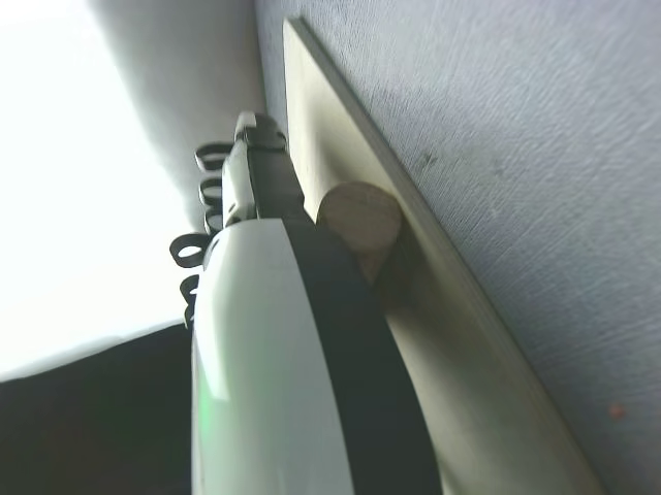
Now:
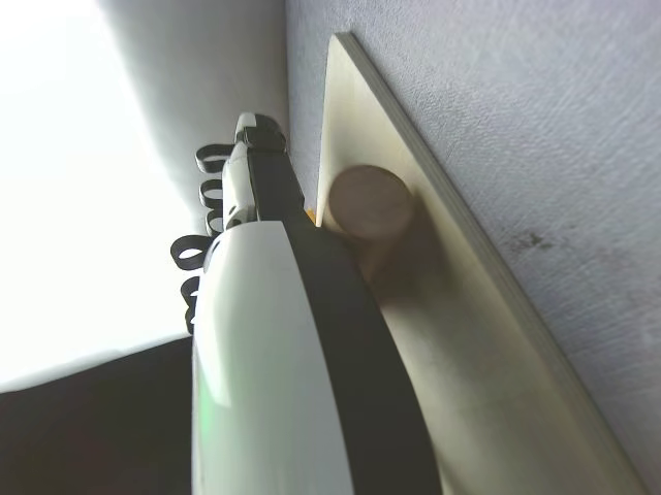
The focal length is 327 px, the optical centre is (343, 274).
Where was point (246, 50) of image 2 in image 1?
[222, 42]
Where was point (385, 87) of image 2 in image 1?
[325, 62]
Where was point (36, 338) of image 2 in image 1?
[39, 325]
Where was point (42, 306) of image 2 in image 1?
[45, 292]
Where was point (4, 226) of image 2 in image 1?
[8, 212]
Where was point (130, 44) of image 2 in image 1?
[119, 40]
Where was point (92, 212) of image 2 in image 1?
[89, 199]
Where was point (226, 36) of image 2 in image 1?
[204, 31]
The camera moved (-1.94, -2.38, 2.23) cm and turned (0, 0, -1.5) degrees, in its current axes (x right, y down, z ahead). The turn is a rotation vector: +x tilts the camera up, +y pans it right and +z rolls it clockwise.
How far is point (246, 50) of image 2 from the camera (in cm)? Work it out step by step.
In image 1: (222, 42)
Lens distortion: too large to triangulate
Depth by eye ≈ 20.0 cm
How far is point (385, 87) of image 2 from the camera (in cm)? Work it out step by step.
In image 1: (325, 62)
Lens distortion: small
With the camera's turn undone = (325, 62) rotated by (0, 0, 1.5) degrees = (331, 62)
Parallax in x = 331 − 385 = -54 px
Pixels from centre = 331 − 343 = -12 px
Depth = (focal length × move right − pixels from centre × move ahead) / parallax = (327 × (-1.94) − (-12) × 2.23) / (-54) = (-634.38 − (-26.76)) / (-54) = -607.62 / (-54) = 11.3 cm
